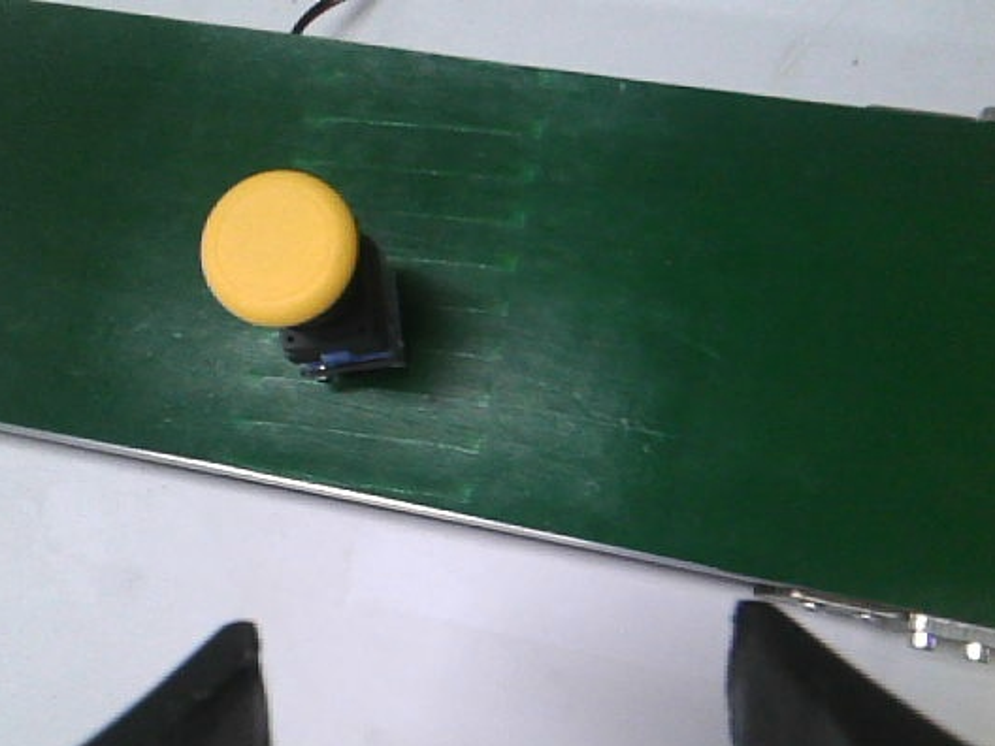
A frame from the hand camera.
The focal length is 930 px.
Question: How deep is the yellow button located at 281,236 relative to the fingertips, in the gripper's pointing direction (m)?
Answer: about 0.125 metres

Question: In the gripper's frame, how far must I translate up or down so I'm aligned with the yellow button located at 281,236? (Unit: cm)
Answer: up: 3.6 centimetres

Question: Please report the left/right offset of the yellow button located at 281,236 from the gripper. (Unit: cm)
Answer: left: 5.3 centimetres

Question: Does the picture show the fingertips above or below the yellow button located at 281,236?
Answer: below

